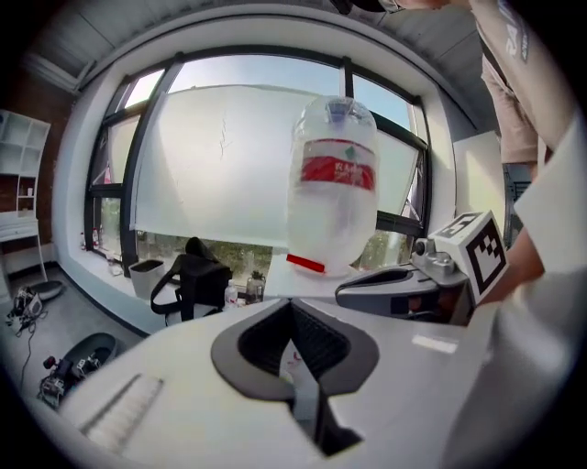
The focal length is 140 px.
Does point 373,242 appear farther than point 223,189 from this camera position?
Yes

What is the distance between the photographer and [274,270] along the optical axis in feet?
1.26

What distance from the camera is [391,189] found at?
1.04m

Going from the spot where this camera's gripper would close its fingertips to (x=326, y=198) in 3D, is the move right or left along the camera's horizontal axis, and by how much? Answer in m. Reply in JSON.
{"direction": "right", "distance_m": 0.062}

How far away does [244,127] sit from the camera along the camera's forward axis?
0.84 meters

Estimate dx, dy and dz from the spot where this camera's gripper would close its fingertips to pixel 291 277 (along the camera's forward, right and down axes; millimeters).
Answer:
(244, -10, 65)

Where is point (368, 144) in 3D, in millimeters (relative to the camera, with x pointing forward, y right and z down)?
(276, 183, -213)

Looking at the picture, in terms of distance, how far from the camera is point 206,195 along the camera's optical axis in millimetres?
882

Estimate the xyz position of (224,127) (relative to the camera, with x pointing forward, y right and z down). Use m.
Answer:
(0.818, -0.500, -0.773)

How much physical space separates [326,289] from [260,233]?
73.7 centimetres

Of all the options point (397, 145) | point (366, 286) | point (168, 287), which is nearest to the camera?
point (366, 286)

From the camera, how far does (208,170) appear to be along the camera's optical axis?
2.811ft

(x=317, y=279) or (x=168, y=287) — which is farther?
(x=168, y=287)

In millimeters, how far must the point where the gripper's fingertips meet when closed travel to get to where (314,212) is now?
209

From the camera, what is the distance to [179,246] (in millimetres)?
925

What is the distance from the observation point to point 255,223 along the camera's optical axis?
0.95m

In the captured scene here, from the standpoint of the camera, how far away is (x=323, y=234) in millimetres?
292

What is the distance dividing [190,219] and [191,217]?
0.64 inches

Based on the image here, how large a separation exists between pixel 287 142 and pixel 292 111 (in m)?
0.28

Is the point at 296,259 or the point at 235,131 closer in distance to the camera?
the point at 296,259

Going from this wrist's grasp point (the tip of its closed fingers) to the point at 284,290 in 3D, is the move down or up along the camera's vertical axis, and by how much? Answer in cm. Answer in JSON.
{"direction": "down", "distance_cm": 7.4}

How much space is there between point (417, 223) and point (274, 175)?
1.30 meters

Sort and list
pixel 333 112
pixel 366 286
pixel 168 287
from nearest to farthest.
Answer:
1. pixel 366 286
2. pixel 333 112
3. pixel 168 287

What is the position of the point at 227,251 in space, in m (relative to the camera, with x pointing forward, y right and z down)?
(0.964, -0.474, 0.143)

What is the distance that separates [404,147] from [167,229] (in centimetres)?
221.5

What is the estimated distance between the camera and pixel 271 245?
3.215 feet

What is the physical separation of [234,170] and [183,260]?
0.66m
